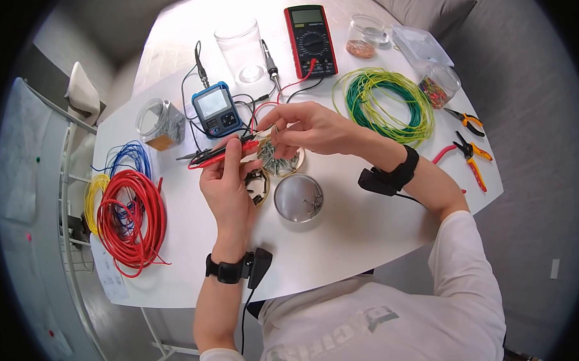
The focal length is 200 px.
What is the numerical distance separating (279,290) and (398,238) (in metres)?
0.236

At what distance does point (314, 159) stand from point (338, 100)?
0.141 meters

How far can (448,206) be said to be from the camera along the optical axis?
24.9cm

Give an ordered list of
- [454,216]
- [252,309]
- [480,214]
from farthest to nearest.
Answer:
[252,309]
[480,214]
[454,216]

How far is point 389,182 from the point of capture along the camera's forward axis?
0.910 feet

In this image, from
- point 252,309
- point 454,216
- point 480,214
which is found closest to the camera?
point 454,216

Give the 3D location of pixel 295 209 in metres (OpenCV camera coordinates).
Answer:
(0.010, 0.050, 0.336)

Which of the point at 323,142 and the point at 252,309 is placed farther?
the point at 252,309

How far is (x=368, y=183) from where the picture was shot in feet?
0.978

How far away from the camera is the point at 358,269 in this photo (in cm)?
31.1

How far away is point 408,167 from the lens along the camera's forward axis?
9.73 inches

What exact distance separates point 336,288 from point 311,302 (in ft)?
0.199

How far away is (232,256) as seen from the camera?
9.85 inches

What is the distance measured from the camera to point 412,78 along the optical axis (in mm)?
384

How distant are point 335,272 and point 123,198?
50.4 cm

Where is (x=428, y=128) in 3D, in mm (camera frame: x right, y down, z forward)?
(305, -118, 344)

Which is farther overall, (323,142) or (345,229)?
(345,229)

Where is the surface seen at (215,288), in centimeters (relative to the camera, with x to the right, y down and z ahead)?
(-11.1, 15.7, 24.2)

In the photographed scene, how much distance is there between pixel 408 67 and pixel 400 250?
1.523ft

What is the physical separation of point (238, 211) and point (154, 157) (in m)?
0.306

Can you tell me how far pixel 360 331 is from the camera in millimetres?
206

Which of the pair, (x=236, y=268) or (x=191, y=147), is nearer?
(x=236, y=268)

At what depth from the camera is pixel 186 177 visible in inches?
14.29
